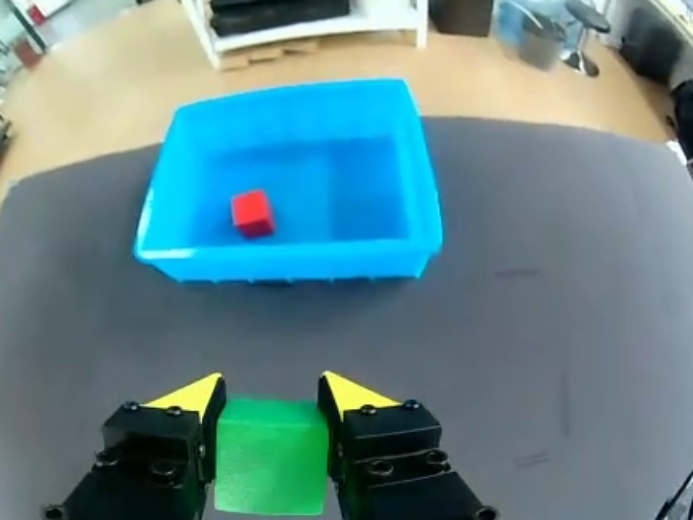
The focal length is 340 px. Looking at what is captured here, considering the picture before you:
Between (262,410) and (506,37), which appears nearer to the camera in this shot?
(262,410)

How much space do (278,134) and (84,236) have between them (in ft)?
0.86

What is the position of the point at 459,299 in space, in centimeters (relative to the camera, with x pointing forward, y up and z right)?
(27.1, -3.2, 9.5)

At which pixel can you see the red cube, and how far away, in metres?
[252,212], 0.276 metres

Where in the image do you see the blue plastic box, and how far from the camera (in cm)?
(286, 262), 23.5 cm

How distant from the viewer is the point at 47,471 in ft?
0.66

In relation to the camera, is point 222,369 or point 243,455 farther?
point 222,369

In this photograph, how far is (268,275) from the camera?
263 millimetres

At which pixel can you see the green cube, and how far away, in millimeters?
[270,456], 86 millimeters

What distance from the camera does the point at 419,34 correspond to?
1.41 metres

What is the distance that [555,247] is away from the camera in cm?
28.2

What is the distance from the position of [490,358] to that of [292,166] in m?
0.25

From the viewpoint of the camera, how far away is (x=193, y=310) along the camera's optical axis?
27.8cm

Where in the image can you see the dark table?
(559, 365)

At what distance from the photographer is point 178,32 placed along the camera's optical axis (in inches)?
68.64

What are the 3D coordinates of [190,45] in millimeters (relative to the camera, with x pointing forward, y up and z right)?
(1647, 1356, -911)

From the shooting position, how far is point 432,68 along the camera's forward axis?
1395 millimetres

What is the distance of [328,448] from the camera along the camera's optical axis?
0.09 m

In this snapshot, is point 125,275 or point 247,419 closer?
point 247,419

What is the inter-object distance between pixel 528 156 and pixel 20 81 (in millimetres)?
4601

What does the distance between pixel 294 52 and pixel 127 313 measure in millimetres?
1665
